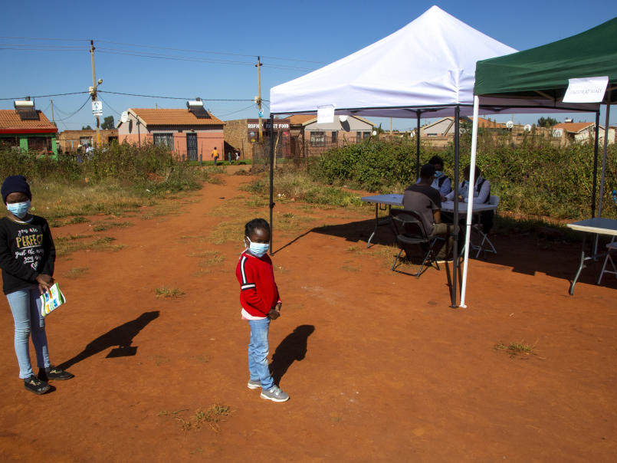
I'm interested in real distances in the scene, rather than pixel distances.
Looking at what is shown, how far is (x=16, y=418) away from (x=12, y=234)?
4.26 feet

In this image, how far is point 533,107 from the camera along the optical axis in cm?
756

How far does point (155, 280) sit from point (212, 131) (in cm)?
3637

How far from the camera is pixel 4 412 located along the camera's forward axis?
3344 mm

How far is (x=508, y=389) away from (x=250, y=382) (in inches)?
79.0

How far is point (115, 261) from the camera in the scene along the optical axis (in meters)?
7.73

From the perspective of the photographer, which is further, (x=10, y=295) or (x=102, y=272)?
(x=102, y=272)

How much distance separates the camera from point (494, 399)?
3517mm

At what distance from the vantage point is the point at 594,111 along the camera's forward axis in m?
7.06

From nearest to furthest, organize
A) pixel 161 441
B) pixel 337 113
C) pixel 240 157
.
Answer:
pixel 161 441, pixel 337 113, pixel 240 157

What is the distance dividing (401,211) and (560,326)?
255 cm

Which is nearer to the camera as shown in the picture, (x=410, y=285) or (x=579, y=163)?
(x=410, y=285)

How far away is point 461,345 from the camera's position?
4479mm

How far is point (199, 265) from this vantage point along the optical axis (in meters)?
7.41

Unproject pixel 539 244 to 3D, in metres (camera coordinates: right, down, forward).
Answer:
(4.23, 0.25, 8.71)

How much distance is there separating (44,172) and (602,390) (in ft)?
62.6

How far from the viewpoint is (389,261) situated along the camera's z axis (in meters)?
7.59

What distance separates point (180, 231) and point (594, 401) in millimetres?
8491

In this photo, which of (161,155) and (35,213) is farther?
(161,155)

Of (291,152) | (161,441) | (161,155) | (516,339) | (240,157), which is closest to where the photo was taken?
(161,441)

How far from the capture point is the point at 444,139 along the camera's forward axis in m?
25.2

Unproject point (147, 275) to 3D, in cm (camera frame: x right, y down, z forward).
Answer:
(-238, 65, 692)

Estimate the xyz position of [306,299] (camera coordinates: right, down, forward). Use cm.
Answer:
(-3, 83, 579)
